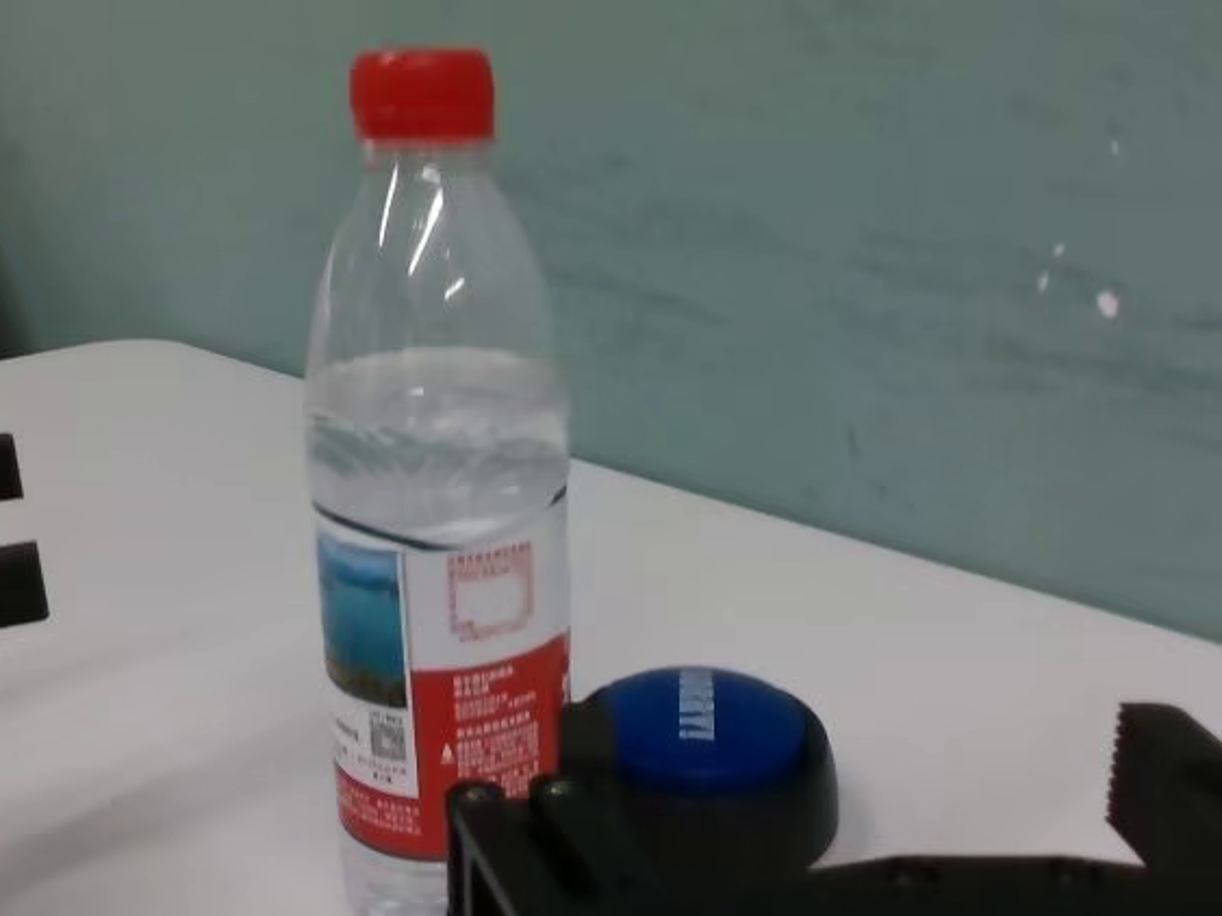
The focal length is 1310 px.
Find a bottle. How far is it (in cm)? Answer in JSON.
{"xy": [437, 456], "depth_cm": 29.5}
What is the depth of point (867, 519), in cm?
61.6
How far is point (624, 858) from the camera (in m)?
0.129
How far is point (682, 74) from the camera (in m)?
0.615
